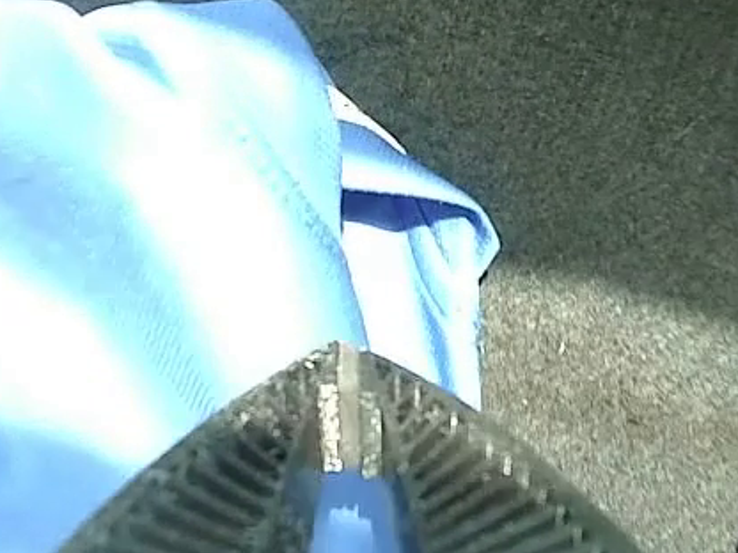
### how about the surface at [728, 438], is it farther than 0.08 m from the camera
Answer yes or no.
Yes.

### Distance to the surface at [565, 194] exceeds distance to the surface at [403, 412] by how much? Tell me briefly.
Something like 0.074 m.

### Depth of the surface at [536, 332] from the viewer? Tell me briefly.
Roughly 0.193 m.

